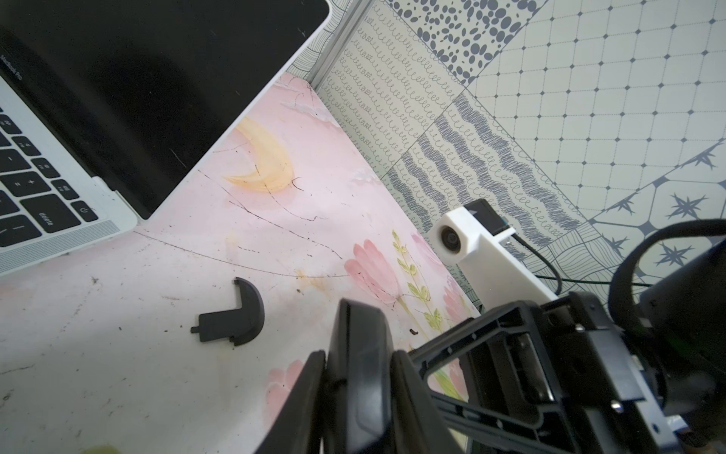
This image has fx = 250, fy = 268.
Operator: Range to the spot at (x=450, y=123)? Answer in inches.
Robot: 23.8 in.
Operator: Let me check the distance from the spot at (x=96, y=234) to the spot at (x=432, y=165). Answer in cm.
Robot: 60.9 cm.
